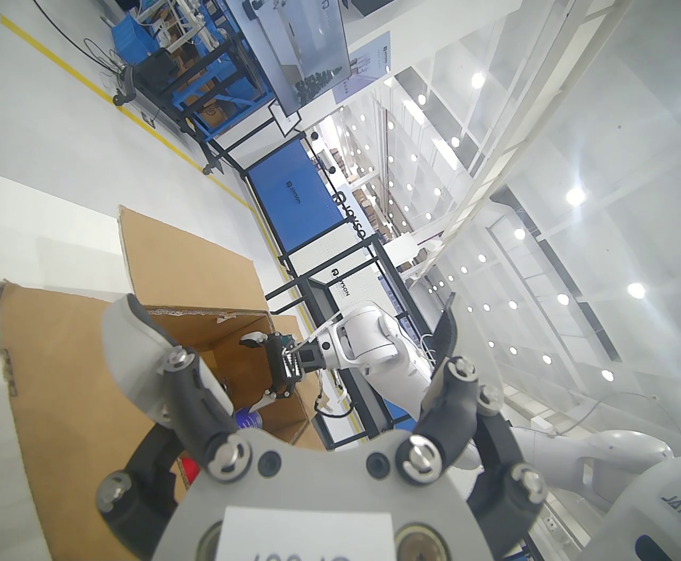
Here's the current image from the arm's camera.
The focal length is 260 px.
In this image, which is closer: the spot at pixel (291, 95) or the spot at pixel (363, 271)? For the spot at pixel (291, 95) versus the spot at pixel (363, 271), closer to the camera is the spot at pixel (291, 95).
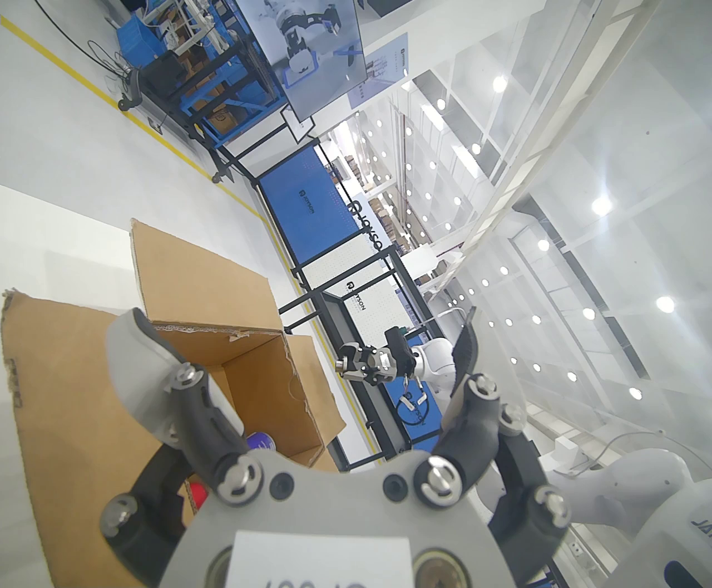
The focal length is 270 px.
In this image, which is closer: the spot at pixel (569, 106) or the spot at pixel (528, 333)? For the spot at pixel (569, 106) versus the spot at pixel (528, 333), closer to the camera is the spot at pixel (569, 106).
